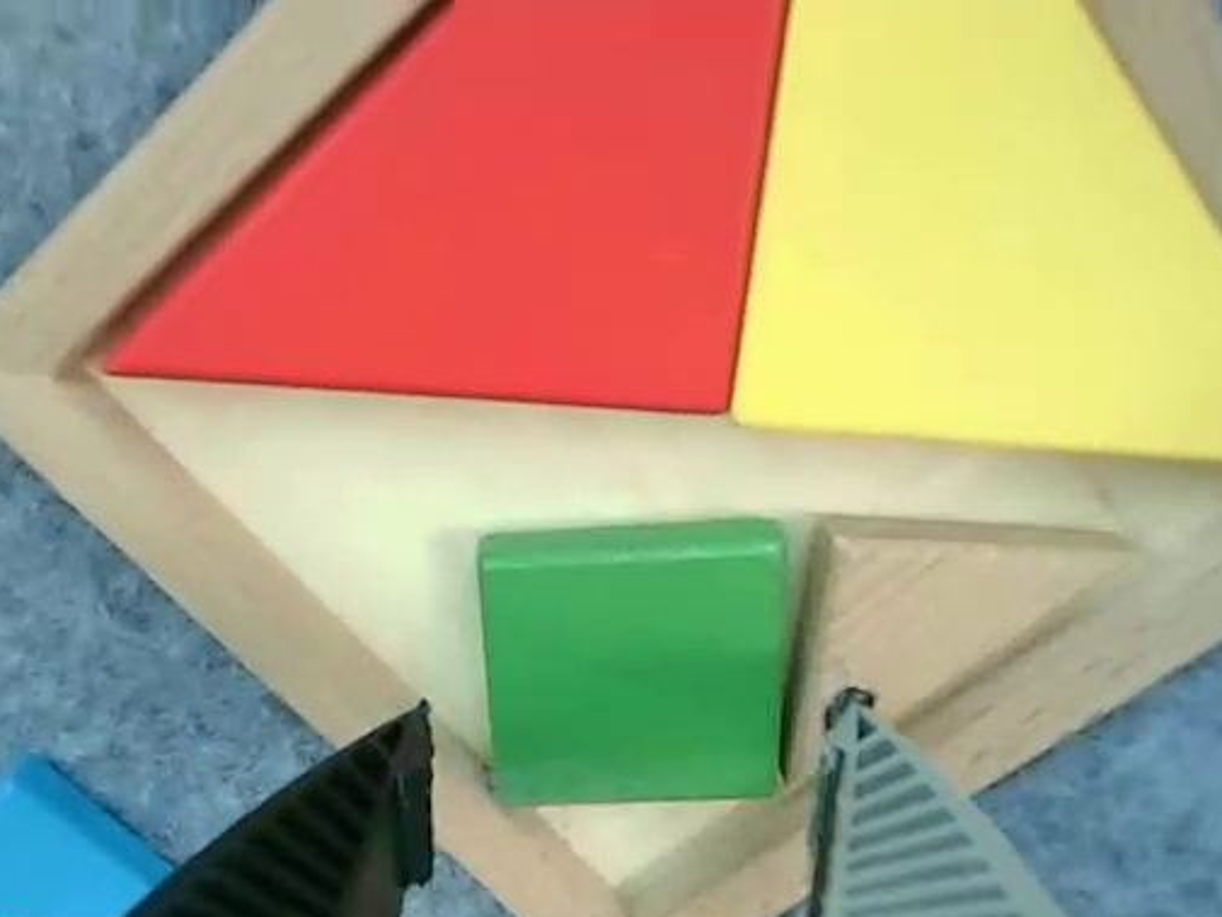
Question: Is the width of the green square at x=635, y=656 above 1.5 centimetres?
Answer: yes

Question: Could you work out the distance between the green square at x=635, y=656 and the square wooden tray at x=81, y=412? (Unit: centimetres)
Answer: 6.9

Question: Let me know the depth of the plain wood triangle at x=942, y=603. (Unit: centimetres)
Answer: 12.8

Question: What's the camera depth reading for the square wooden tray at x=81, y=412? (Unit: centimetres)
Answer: 12.2

